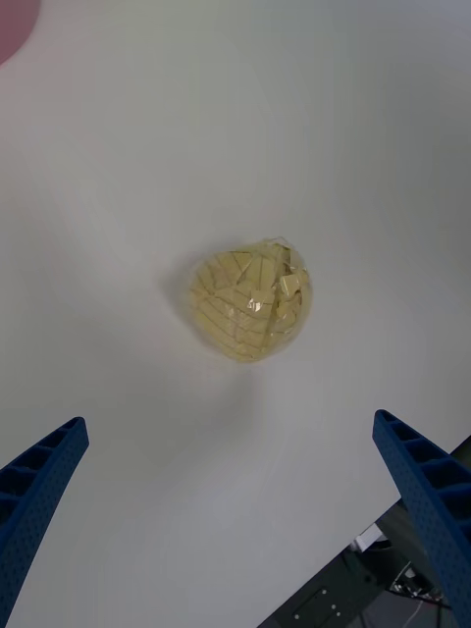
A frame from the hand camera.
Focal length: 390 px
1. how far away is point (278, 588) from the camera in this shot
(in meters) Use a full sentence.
Point (278, 588) is at a depth of 0.23 meters.
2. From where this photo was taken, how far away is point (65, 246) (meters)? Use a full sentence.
From the lens, point (65, 246) is about 0.23 meters away.
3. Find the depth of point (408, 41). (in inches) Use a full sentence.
The z-distance from the camera to point (408, 41) is 12 inches.
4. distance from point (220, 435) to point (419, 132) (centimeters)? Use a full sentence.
From point (220, 435) to point (419, 132) it is 27 centimeters.
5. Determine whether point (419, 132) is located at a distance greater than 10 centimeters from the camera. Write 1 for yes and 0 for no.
1
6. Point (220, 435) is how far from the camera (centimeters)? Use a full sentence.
The range from the camera to point (220, 435) is 23 centimeters.
